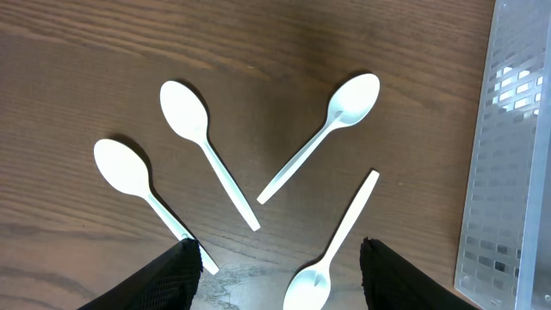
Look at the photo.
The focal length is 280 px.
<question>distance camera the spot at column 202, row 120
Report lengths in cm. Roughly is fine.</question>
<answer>28 cm.</answer>
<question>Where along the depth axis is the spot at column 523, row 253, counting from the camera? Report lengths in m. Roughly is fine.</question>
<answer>0.20 m.</answer>
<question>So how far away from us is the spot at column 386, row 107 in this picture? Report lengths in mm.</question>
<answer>289 mm.</answer>
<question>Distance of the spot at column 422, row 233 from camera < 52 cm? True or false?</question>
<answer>True.</answer>
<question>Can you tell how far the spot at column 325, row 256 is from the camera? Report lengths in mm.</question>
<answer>271 mm.</answer>
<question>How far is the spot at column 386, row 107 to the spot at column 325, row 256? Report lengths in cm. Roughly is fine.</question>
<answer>16 cm.</answer>
